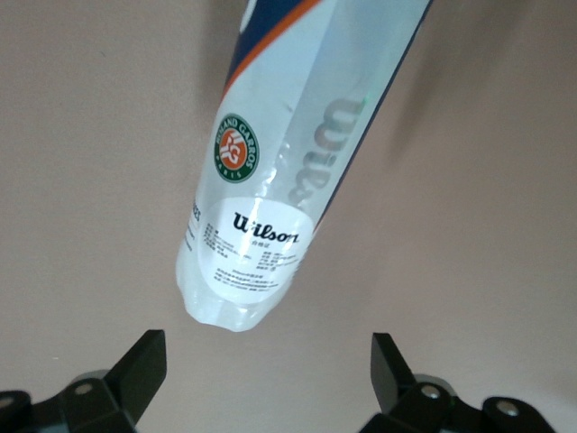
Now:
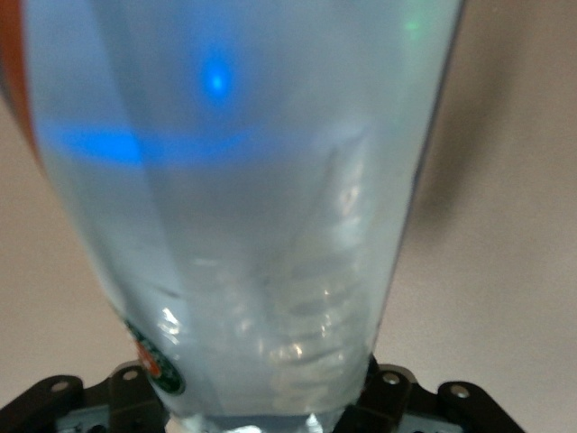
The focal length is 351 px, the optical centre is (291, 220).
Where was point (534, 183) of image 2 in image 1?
[415, 181]
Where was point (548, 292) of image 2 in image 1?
[406, 261]
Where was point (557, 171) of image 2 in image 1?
[426, 179]
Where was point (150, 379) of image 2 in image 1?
on the gripper
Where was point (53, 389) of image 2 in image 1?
on the gripper
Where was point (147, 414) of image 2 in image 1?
on the gripper
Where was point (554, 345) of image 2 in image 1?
[401, 307]
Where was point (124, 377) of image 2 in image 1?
on the gripper
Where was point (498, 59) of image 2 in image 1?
[414, 106]
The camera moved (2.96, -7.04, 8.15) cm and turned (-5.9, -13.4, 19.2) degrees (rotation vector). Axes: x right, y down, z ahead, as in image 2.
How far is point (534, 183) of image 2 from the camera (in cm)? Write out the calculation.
In image 1: (415, 181)
Lens distortion: small
Corrected for the turn = (415, 181) rotated by (5.9, 13.4, -19.2) degrees = (490, 78)
Disparity in y = 78 − 183 = -105 px
Pixels from centre = 78 − 220 = -142 px
Depth = (focal length × move down − pixels from centre × move ahead) / disparity = (351 × (-7.04) − (-142) × 8.15) / (-105) = (-2471.04 − (-1157.3)) / (-105) = -1313.74 / (-105) = 12.5 cm
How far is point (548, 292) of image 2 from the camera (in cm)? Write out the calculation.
In image 1: (406, 261)
Lens distortion: small
Corrected for the turn = (406, 261) rotated by (5.9, 13.4, -19.2) degrees = (507, 168)
Disparity in y = 168 − 292 = -124 px
Pixels from centre = 168 − 220 = -52 px
Depth = (focal length × move down − pixels from centre × move ahead) / disparity = (351 × (-7.04) − (-52) × 8.15) / (-124) = (-2471.04 − (-423.8)) / (-124) = -2047.24 / (-124) = 16.5 cm
